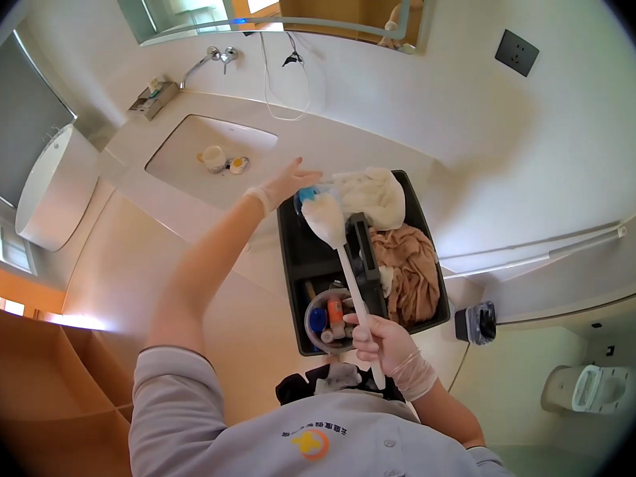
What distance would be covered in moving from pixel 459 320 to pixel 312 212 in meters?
1.385

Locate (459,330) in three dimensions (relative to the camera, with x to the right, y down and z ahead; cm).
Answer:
(91.1, 59.3, 130.2)

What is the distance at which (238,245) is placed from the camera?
36.0 centimetres

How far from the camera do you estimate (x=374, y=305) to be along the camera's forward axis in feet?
1.618

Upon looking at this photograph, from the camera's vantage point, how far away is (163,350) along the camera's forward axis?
0.189 meters

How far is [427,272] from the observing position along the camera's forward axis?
491 millimetres

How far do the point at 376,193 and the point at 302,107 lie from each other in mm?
465

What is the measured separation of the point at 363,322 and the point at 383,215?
23.8 centimetres

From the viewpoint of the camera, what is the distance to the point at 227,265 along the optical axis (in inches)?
13.66

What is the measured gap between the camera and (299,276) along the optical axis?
611 millimetres

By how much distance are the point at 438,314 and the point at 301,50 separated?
787mm

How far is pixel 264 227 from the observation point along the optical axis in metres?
0.631

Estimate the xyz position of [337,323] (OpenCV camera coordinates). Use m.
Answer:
(0.039, 0.169, 0.467)

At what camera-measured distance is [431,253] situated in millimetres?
498

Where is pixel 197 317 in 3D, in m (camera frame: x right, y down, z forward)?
(-0.164, 0.109, 0.293)

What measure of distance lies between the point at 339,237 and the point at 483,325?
139.5cm

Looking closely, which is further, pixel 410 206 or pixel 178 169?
pixel 178 169

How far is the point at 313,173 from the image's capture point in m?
0.465

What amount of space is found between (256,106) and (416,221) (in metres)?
0.895
